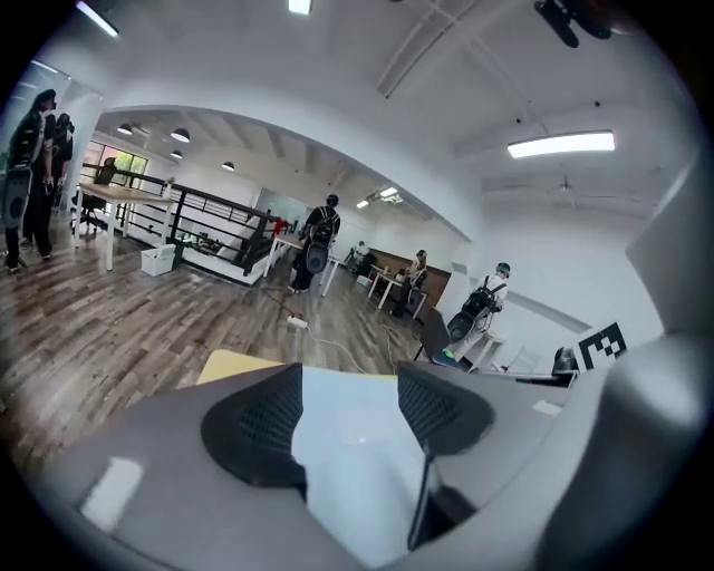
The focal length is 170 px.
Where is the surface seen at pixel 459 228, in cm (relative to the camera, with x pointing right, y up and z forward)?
(208.5, 109.3, 292.4)

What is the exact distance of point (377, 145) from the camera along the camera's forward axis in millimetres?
2134

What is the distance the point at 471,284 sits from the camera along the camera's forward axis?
3.06 meters

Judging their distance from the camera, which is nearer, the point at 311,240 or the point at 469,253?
the point at 311,240

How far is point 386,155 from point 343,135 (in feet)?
2.37

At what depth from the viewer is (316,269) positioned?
263.8 centimetres

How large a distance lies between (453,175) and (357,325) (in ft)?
10.70

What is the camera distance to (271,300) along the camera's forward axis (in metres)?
2.13

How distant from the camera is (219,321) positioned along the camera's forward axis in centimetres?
127.6

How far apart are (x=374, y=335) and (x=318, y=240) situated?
1711 mm

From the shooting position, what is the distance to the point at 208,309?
1331mm

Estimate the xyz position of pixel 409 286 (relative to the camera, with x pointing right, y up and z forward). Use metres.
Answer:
(1.277, -0.064, 3.690)

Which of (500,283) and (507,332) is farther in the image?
(507,332)

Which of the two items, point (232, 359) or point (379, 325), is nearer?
point (232, 359)

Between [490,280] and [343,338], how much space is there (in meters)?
2.27

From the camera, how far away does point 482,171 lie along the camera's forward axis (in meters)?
2.50

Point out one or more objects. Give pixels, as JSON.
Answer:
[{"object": "board", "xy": [357, 468]}]

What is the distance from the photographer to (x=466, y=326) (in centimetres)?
212.2
